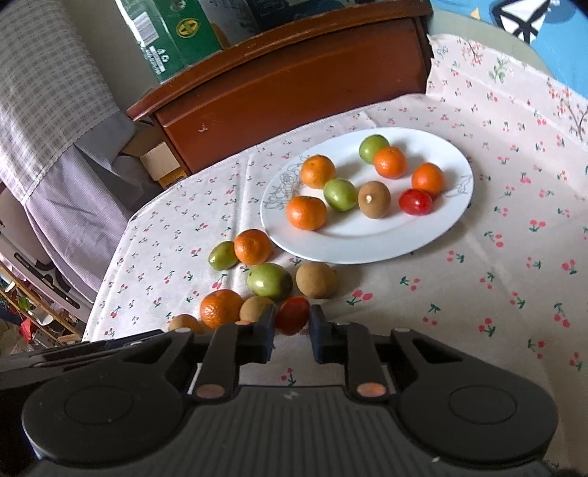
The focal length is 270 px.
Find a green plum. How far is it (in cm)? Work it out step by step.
Pixel: (340, 192)
Edge pixels: (326, 201), (354, 187)
Apparent span = sqrt((354 - 326)^2 + (201 - 187)^2) = 31 px
True span ≈ 2.7 cm
Distance = focal length * true span / apparent span = 270 * 2.7 / 31 = 23.5 cm
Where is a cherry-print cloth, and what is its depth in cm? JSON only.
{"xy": [499, 288], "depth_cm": 13.6}
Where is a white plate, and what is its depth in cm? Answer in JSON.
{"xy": [350, 237], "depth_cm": 21.1}
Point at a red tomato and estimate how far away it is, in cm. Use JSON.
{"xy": [415, 202], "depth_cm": 18.9}
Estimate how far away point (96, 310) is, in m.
0.293
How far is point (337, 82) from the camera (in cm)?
35.2
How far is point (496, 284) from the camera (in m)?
0.138
